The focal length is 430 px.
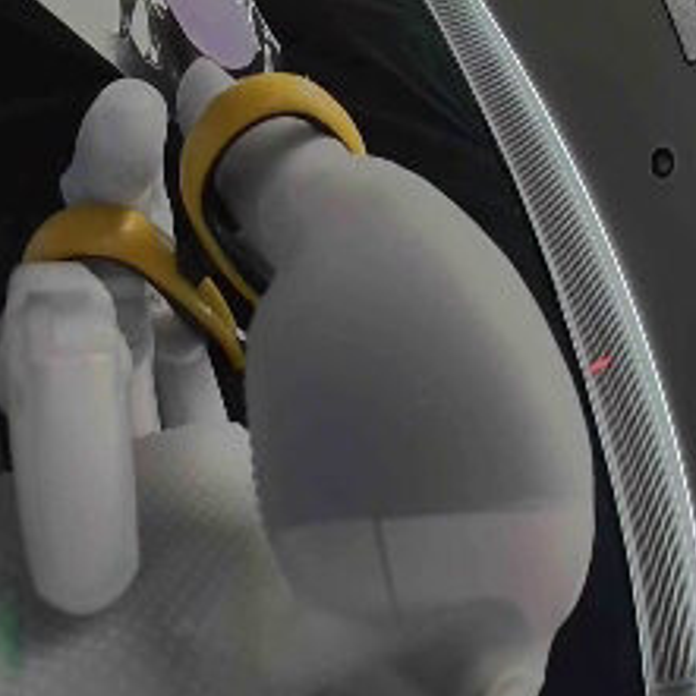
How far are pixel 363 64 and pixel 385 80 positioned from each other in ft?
0.298

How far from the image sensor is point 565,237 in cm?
142.4

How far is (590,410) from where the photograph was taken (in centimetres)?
131.9

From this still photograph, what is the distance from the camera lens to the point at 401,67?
1.401m

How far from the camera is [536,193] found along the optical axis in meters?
1.494

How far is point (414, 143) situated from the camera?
1.273 metres

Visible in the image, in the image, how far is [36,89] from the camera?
57.4 cm

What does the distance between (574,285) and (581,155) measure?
347 mm

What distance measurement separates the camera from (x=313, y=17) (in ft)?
3.896

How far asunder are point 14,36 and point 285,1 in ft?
2.756

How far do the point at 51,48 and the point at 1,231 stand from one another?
36.7 centimetres

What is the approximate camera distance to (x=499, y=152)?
1602 mm

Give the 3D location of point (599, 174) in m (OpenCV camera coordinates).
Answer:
(0.864, -0.403, 1.282)

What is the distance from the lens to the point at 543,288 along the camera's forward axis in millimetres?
1480

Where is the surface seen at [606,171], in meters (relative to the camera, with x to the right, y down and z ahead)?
(0.879, -0.405, 1.263)

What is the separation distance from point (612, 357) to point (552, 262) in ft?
1.120

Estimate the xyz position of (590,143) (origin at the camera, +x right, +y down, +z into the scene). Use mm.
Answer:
(851, -493, 1289)

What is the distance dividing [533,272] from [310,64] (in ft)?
3.155
